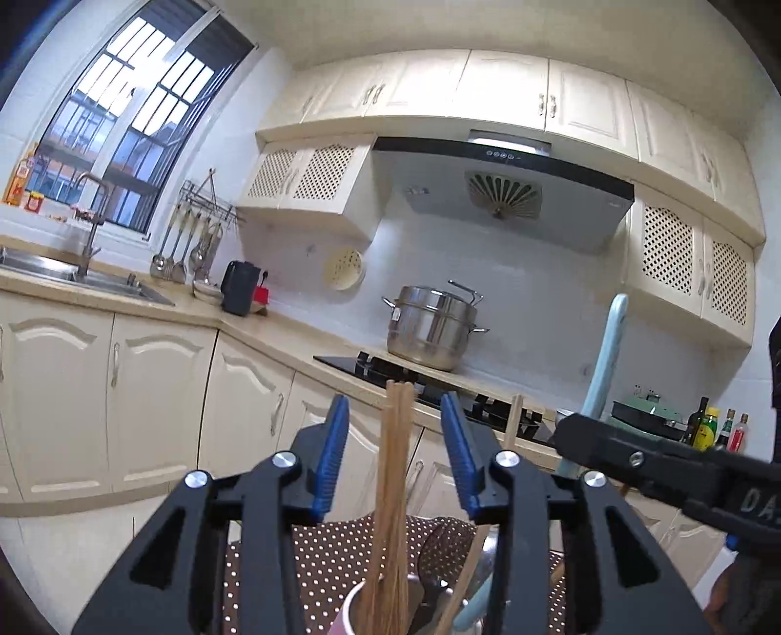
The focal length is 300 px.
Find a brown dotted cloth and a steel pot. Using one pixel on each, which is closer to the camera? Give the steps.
Brown dotted cloth: pixel (332, 552), depth ≈ 25.3 cm
Steel pot: pixel (432, 323), depth ≈ 93.4 cm
Comparison: 25.3 < 93.4
Answer: brown dotted cloth
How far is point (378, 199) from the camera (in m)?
1.35
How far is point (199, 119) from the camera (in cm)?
103.2
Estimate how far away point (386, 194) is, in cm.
140.7
